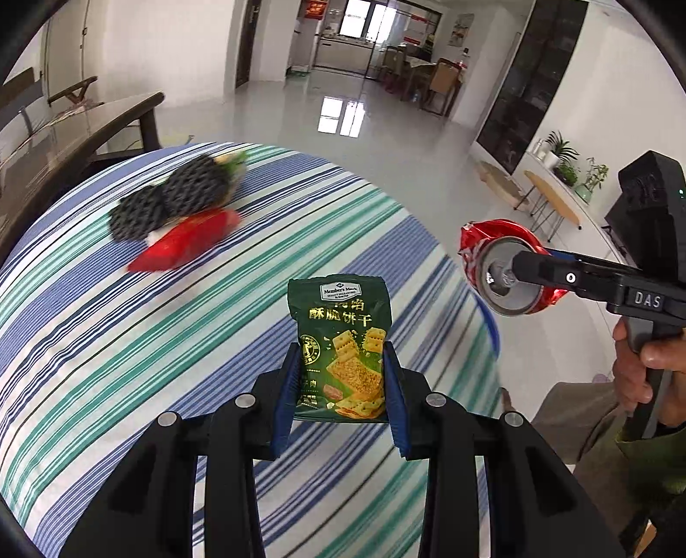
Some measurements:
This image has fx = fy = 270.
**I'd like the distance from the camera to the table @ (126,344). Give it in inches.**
~6.0 in.

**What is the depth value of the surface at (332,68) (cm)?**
~390.3 cm.

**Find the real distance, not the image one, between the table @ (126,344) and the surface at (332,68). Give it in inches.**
~218.4 in.

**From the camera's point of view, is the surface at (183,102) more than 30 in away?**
Yes.

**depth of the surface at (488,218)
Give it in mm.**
~1400 mm.

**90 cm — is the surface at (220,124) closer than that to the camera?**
No.

